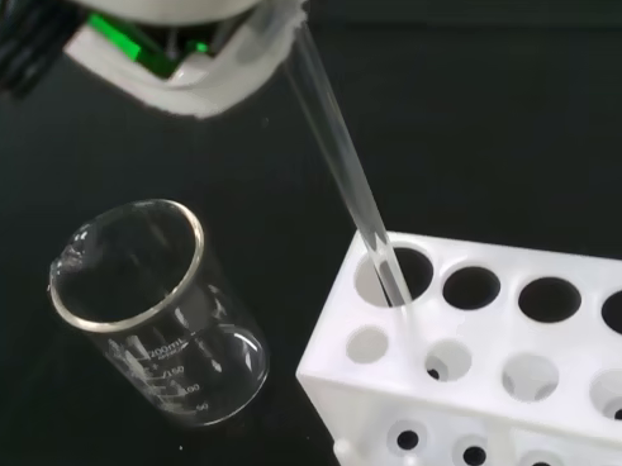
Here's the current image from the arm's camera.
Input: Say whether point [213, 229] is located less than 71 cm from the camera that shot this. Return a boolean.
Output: true
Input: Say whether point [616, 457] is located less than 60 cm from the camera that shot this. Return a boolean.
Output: true
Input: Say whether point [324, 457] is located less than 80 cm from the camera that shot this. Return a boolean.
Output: true
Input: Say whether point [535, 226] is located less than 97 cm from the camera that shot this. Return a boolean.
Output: true
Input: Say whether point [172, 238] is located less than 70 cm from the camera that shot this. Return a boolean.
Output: true
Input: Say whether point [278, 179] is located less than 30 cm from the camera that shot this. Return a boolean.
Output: false
